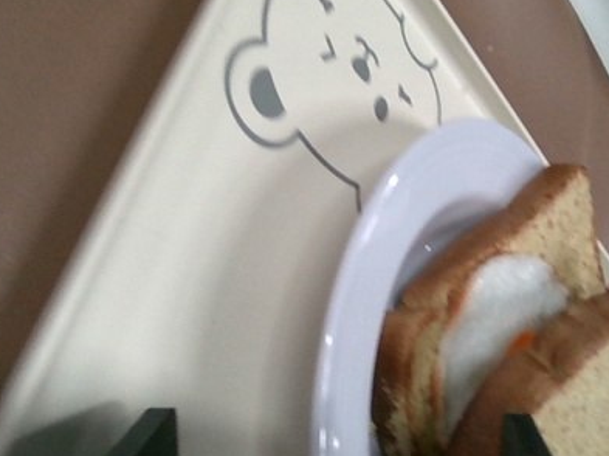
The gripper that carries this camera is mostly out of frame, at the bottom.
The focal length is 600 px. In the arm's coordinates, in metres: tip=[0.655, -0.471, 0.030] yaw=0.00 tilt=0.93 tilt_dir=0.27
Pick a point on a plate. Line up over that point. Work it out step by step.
Plate: pixel (468, 168)
Going straight down, the gripper lands at: (340, 449)
Error right in the picture ~ 0.082 m
Error up in the picture ~ 0.093 m
Picture right, in the arm's axes = (cos(yaw), sin(yaw)) = (cos(0.00), sin(0.00)) = (1.000, 0.000)
Picture up, in the arm's axes = (-sin(yaw), cos(yaw)) = (0.000, 1.000)
Move = error right * picture right + error up * picture up = 0.082 * (1.000, 0.000) + 0.093 * (0.000, 1.000) = (0.082, 0.093) m
Target = tip + move = (0.655, -0.471) + (0.082, 0.093) = (0.737, -0.378) m
Distance to move = sqrt(0.082**2 + 0.093**2) = 0.124 m
Already lined up (within 0.02 m)? 0.124 >= 0.02, so no
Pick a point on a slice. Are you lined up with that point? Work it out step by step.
Slice: pixel (581, 377)
Going straight down, the gripper lands at: (340, 449)
Error right in the picture ~ 0.096 m
Error up in the picture ~ 0.011 m
Picture right, in the arm's axes = (cos(yaw), sin(yaw)) = (cos(0.00), sin(0.00)) = (1.000, 0.000)
Picture up, in the arm's axes = (-sin(yaw), cos(yaw)) = (0.000, 1.000)
Move = error right * picture right + error up * picture up = 0.096 * (1.000, 0.000) + 0.011 * (0.000, 1.000) = (0.096, 0.011) m
Target = tip + move = (0.655, -0.471) + (0.096, 0.011) = (0.751, -0.460) m
Distance to move = sqrt(0.096**2 + 0.011**2) = 0.097 m
Lined up (within 0.02 m)? 0.097 >= 0.02, so no
